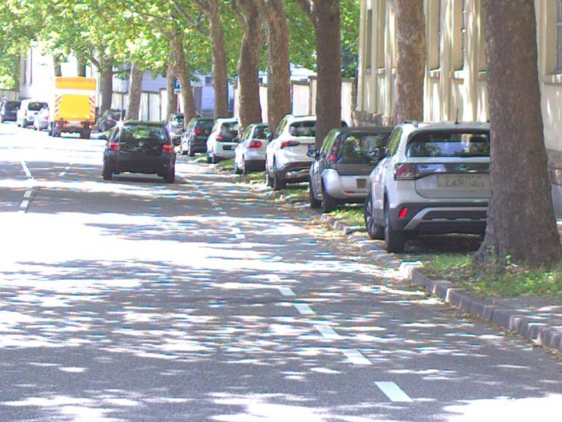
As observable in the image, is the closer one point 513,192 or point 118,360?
point 118,360

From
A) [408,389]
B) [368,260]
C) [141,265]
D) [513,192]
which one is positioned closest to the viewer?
[408,389]

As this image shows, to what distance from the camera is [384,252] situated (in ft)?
89.1

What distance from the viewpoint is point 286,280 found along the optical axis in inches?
875

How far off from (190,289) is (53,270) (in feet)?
8.54

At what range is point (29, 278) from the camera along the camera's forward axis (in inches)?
845

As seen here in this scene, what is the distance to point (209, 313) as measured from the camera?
1828cm

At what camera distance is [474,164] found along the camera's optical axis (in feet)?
88.6

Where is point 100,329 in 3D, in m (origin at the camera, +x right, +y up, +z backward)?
(-1.31, -0.86, -16.65)

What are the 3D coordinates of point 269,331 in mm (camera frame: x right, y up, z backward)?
(-87, -875, -16803)

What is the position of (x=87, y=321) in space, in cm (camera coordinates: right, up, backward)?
(-145, -83, -1726)

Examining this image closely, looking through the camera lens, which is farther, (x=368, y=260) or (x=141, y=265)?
(x=368, y=260)

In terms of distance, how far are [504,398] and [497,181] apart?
46.2ft

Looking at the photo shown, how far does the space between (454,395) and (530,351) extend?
113 inches

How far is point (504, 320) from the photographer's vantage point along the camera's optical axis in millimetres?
18037

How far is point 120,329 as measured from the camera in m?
16.8

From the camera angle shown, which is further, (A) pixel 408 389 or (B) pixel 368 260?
(B) pixel 368 260

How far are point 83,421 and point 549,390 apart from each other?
307 cm

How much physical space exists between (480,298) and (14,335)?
198 inches

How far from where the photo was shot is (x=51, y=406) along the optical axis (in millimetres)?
12152

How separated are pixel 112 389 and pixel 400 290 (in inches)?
332

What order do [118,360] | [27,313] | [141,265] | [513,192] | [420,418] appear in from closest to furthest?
[420,418]
[118,360]
[27,313]
[513,192]
[141,265]

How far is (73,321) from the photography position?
56.6 ft
